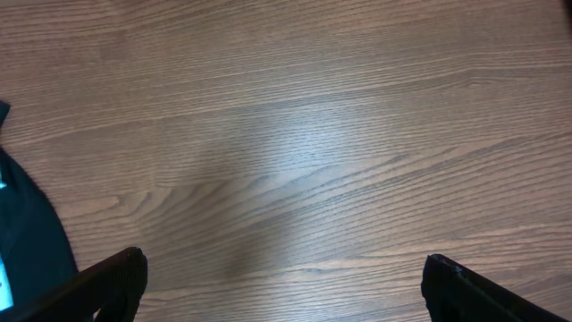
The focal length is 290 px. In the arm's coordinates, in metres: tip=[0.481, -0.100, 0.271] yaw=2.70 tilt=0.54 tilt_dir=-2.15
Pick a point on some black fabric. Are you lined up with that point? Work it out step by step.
Black fabric: pixel (37, 255)
Going straight down, the gripper lands at: (268, 205)
Offset right in the picture ≈ -0.274 m
Offset up in the picture ≈ -0.061 m
Picture right, in the arm's axes = (cos(yaw), sin(yaw)) = (cos(2.70), sin(2.70)) = (-0.904, 0.427)
Picture up, in the arm's axes = (-sin(yaw), cos(yaw)) = (-0.427, -0.904)
Move = offset right × picture right + offset up × picture up = -0.274 × (-0.904, 0.427) + (-0.061) × (-0.427, -0.904) = (0.274, -0.062) m
Target = tip + move = (0.481, -0.100) + (0.274, -0.062) = (0.755, -0.162) m
Length of the move = √(0.274² + (-0.062)²) = 0.281 m
Lined up (within 0.02 m)? 0.281 ≥ 0.02, so no
